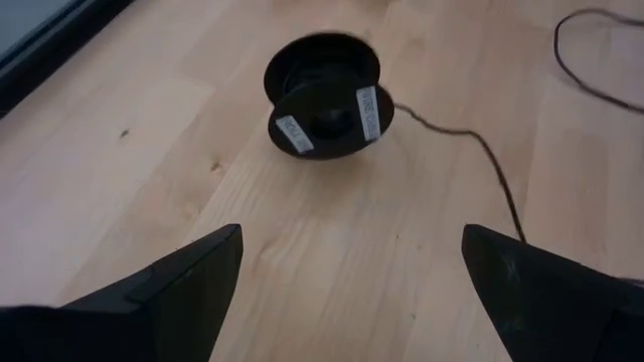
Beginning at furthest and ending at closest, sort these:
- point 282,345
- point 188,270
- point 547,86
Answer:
1. point 547,86
2. point 282,345
3. point 188,270

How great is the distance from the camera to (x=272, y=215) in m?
0.193

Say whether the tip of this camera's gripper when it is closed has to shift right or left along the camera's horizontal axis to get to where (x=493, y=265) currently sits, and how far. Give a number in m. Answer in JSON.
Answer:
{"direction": "right", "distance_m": 0.037}

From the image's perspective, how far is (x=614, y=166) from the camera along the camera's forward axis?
0.203m

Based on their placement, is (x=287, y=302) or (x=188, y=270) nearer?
(x=188, y=270)

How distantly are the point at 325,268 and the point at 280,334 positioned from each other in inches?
1.58

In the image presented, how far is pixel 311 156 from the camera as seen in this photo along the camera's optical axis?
7.76 inches

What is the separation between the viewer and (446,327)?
163mm

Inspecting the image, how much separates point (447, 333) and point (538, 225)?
84mm

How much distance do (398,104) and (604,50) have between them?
17.2 cm

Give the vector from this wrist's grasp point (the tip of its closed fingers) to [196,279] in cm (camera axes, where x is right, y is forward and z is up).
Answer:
(-4.1, -3.2, -0.4)

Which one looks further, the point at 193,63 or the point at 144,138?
the point at 193,63

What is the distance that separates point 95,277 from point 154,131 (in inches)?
3.92

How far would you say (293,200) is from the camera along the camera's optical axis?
198 mm

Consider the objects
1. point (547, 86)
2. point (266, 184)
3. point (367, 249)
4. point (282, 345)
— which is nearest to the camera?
point (282, 345)

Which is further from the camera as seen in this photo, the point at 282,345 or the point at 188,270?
the point at 282,345

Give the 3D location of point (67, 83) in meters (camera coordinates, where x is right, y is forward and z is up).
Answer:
(-0.196, 0.247, 0.076)

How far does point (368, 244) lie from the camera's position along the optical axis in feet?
0.604

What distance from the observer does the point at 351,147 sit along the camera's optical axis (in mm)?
194

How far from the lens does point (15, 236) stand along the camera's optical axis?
0.190 meters

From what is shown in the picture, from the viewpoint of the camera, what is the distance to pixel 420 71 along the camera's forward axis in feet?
0.803

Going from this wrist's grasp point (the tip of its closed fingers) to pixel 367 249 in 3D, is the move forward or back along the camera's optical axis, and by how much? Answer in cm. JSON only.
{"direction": "forward", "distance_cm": 7.3}

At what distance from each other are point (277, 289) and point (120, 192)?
11.8 cm

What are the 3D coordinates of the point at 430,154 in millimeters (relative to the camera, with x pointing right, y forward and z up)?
(69, 211, 19)

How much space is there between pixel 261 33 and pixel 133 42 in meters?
0.106

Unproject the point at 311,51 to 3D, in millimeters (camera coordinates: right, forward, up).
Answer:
(-7, 172, 70)

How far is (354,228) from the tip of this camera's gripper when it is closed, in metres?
0.080
